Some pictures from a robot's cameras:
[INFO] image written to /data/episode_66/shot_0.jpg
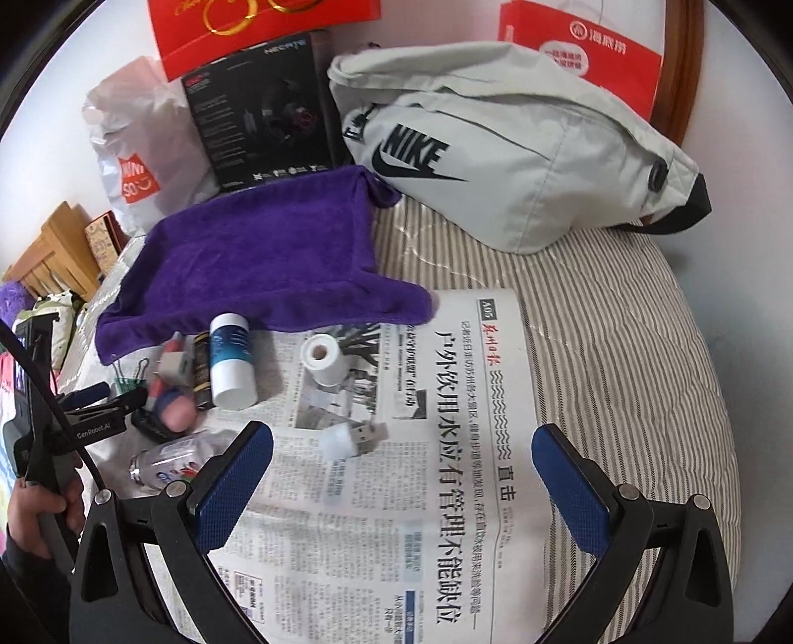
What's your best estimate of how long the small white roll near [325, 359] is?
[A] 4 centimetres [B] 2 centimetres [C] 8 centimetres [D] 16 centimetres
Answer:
[A]
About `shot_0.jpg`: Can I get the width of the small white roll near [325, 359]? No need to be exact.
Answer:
3 centimetres
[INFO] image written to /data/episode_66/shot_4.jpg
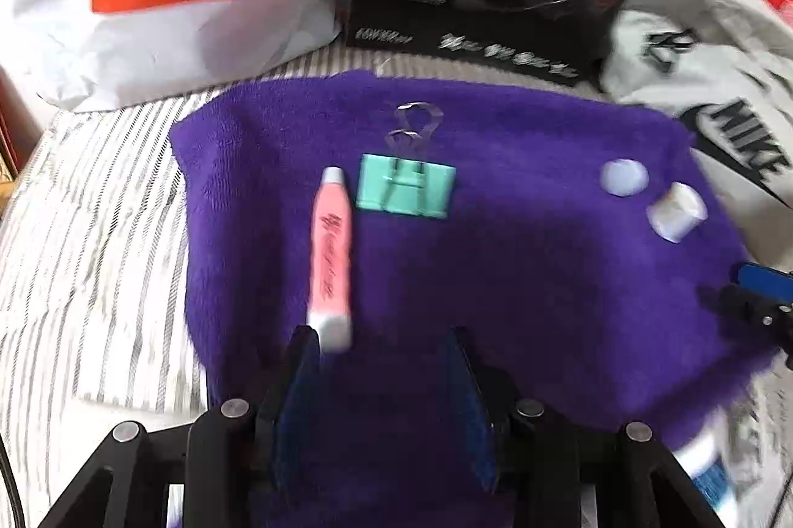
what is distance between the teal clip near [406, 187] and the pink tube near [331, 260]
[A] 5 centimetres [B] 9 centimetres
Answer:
[A]
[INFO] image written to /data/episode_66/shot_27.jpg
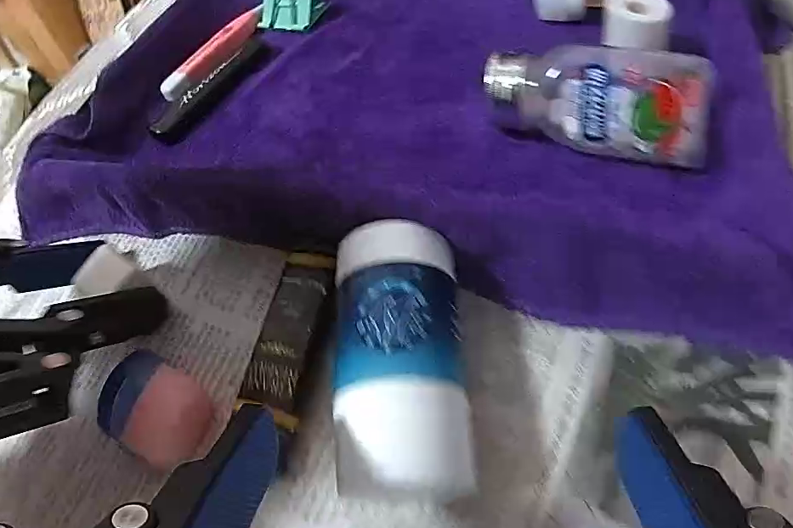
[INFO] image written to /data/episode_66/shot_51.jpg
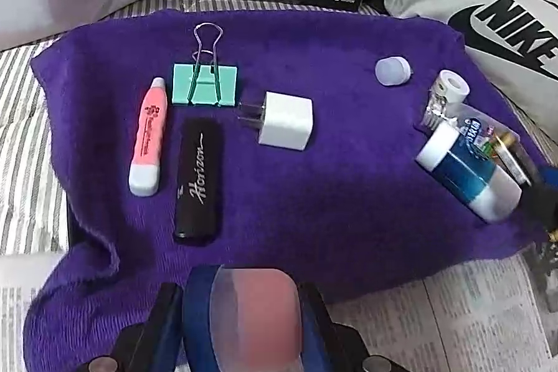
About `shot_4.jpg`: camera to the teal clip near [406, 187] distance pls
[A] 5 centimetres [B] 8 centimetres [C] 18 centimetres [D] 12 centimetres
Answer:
[C]
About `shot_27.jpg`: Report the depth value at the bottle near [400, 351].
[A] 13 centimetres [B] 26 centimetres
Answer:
[A]
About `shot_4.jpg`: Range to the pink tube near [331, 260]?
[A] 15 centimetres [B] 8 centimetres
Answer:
[A]
